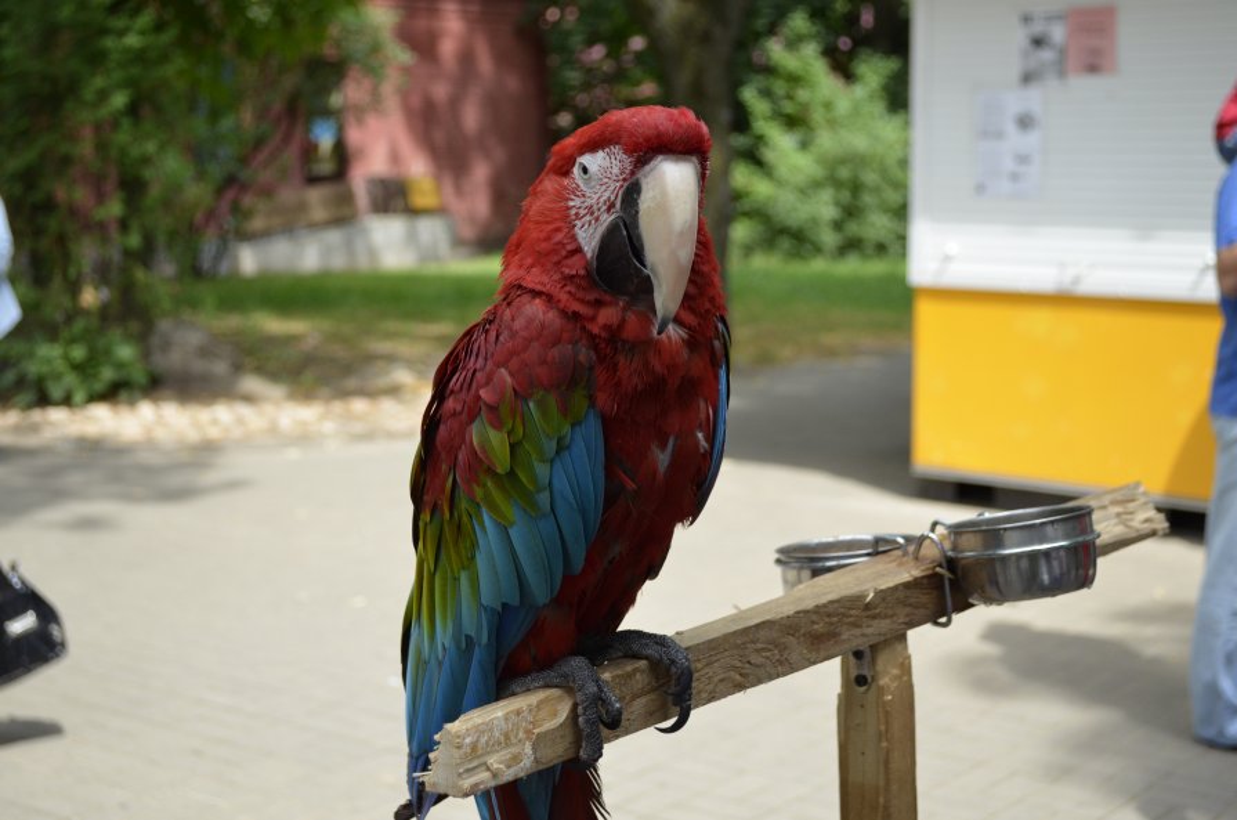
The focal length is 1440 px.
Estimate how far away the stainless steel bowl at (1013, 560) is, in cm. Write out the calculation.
Edges: (948, 561), (1097, 539)
Physical size ≈ 31.0 cm
Apparent size = √((1097 − 948)² + (561 − 539)²) = 151 px
Depth = focal length × physical size ÷ apparent size = 1440 × 31.0 ÷ 151 = 295.6 cm
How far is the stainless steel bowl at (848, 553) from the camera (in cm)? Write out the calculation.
Edges: (781, 585), (915, 536)
Physical size ≈ 32.9 cm
Apparent size = √((915 − 781)² + (585 − 536)²) = 143 px
Depth = focal length × physical size ÷ apparent size = 1440 × 32.9 ÷ 143 = 331.3 cm
